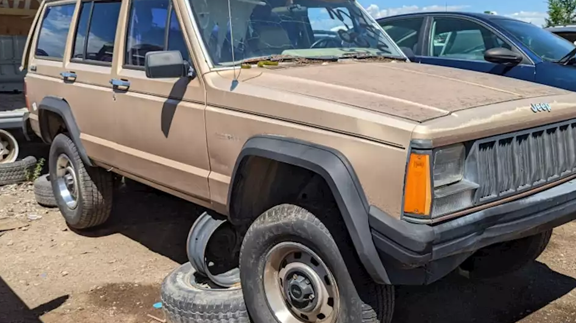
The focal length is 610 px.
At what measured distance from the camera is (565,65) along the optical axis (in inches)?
229

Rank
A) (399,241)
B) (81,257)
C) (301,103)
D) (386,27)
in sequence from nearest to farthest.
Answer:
(399,241)
(301,103)
(81,257)
(386,27)

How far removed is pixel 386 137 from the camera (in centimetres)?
264

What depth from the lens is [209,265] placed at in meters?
3.97

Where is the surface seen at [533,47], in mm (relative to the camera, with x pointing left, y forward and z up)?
(-2556, 6210, 1186)

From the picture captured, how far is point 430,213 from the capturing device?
256 cm

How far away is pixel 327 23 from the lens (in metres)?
4.39

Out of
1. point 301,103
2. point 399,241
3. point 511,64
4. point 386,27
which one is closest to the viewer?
point 399,241

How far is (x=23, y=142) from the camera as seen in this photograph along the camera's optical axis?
8.79m

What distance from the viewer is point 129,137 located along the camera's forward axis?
4.37 meters

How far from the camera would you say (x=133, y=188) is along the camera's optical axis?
6984mm

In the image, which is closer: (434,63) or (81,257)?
(81,257)

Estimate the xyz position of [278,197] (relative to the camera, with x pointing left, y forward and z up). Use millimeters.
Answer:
(52, 3399, -201)

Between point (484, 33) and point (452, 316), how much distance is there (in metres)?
3.70

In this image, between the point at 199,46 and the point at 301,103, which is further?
the point at 199,46

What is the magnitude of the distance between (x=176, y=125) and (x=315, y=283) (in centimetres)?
142

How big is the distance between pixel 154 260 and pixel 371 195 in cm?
277

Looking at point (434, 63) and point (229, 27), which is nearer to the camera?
point (229, 27)

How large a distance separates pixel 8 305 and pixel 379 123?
9.77 feet

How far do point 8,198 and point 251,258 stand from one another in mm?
4410

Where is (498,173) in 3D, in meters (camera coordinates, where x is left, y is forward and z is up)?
(-1.01, 2.84, -0.06)

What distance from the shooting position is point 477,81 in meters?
3.53

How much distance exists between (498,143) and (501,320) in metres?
1.44
